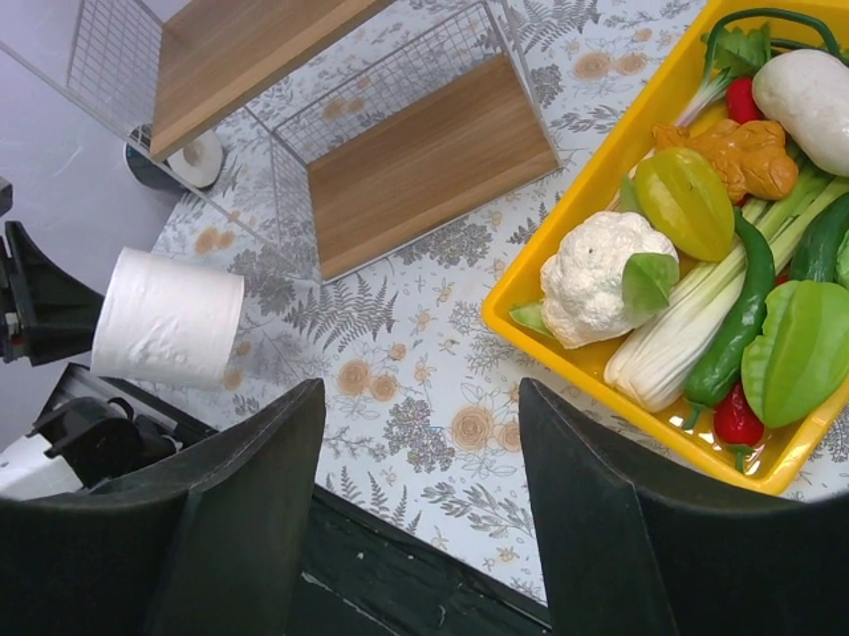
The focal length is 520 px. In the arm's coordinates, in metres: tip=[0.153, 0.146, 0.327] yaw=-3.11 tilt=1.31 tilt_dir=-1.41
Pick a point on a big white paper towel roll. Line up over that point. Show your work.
Big white paper towel roll: at (169, 317)
Spot straight below the gripper: (600, 493)
Gap right in the image ≈ -0.288 m
Gap up in the image ≈ 0.129 m
Image right, in the arm's axes = (cos(yaw), sin(yaw)) = (cos(-3.11), sin(-3.11)) = (-1.000, -0.032)
Image up, in the arm's axes = (-sin(yaw), cos(yaw)) = (0.032, -1.000)
Move = gap right × image right + gap up × image up = -0.288 × (-1.000, -0.032) + 0.129 × (0.032, -1.000) = (0.292, -0.120) m
Goal = tip + move = (0.153, 0.146) + (0.292, -0.120) = (0.445, 0.026) m
Length of the move = √(0.292² + (-0.120)²) = 0.316 m
Lined up before the move (within 0.02 m)? 0.316 ≥ 0.02, so no
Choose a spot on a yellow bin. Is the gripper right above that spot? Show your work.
Yellow bin: at (673, 85)
Spot straight below the gripper: (600, 493)
Gap right in the image ≈ 0.115 m
Gap up in the image ≈ 0.337 m
Image right, in the arm's axes = (cos(yaw), sin(yaw)) = (cos(-3.11), sin(-3.11)) = (-1.000, -0.032)
Image up, in the arm's axes = (-sin(yaw), cos(yaw)) = (0.032, -1.000)
Move = gap right × image right + gap up × image up = 0.115 × (-1.000, -0.032) + 0.337 × (0.032, -1.000) = (-0.104, -0.341) m
Goal = tip + move = (0.153, 0.146) + (-0.104, -0.341) = (0.049, -0.195) m
Length of the move = √((-0.104)² + (-0.341)²) = 0.357 m
Lined up (within 0.02 m)? 0.357 ≥ 0.02, so no
